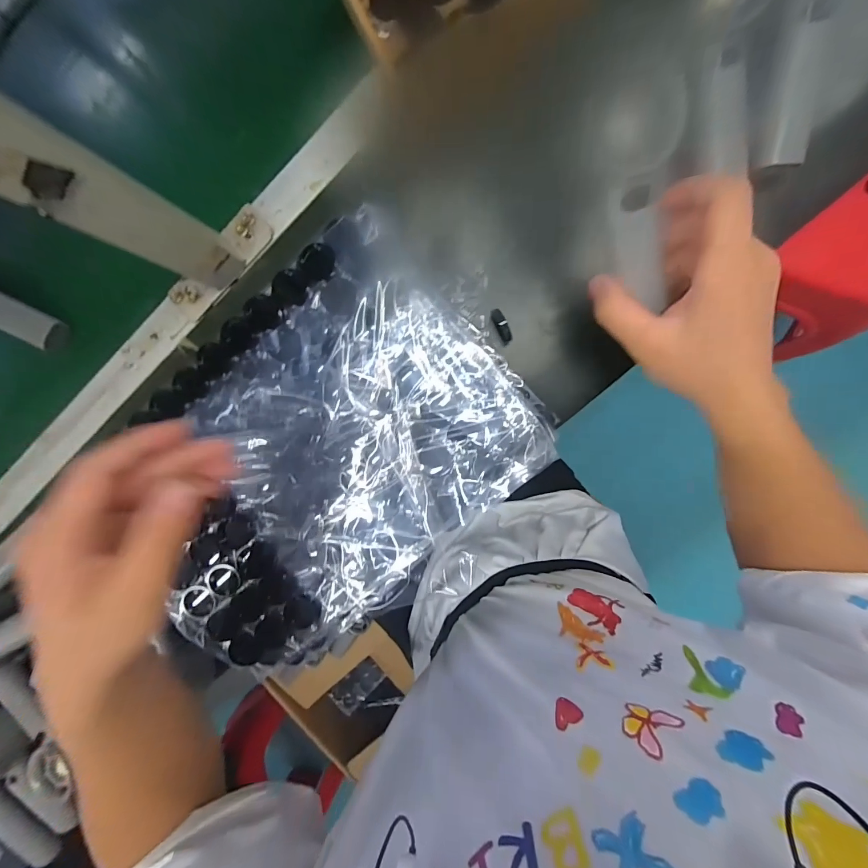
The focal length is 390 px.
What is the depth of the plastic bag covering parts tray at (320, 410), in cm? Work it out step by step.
Edge pixels: (171, 623), (486, 331)
Real span ≈ 38.9 cm
Apparent span = √((486 - 171)² + (623 - 331)²) = 430 px
Distance = focal length · real span / apparent span = 390 · 38.9 / 430 = 35.3 cm
